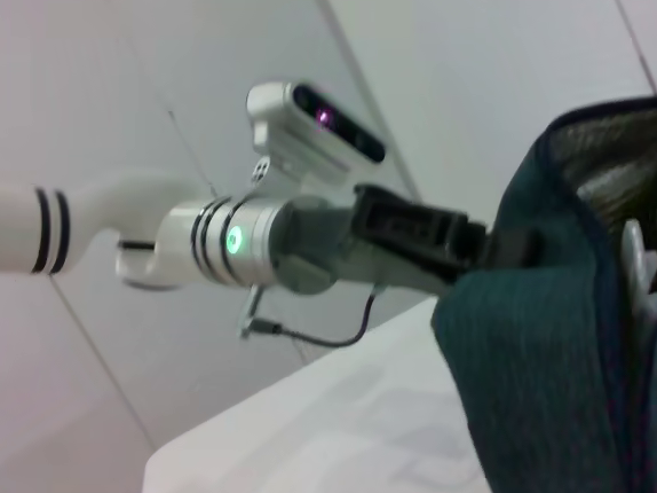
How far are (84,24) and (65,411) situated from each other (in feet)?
2.705

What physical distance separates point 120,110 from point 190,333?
1.647ft

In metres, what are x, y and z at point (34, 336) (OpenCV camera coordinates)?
(-0.630, 0.193, 1.523)

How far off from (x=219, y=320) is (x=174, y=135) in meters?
0.417

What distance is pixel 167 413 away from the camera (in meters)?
1.599

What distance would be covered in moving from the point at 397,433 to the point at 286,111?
0.802 feet

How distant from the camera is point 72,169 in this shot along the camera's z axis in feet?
4.808

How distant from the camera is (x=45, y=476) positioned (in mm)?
1571

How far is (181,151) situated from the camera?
1.479 metres

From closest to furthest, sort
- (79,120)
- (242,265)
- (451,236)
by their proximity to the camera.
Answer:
(451,236), (242,265), (79,120)

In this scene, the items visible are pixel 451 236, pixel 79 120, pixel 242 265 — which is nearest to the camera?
pixel 451 236

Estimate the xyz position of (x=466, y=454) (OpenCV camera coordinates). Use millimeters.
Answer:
(87, 131, 438)

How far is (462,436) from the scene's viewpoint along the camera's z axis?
456 millimetres

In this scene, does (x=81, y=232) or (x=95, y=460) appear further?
(x=95, y=460)

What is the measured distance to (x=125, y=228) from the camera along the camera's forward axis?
48.6cm

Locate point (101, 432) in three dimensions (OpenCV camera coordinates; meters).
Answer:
(-0.508, 0.417, 1.583)

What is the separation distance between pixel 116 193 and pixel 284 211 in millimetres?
147

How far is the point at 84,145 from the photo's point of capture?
1.458 meters

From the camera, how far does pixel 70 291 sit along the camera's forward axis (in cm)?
151.6

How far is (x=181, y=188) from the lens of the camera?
1.624 ft

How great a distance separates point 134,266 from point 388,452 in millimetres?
220

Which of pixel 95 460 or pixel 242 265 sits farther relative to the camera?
pixel 95 460

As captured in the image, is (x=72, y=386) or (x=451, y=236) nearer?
(x=451, y=236)
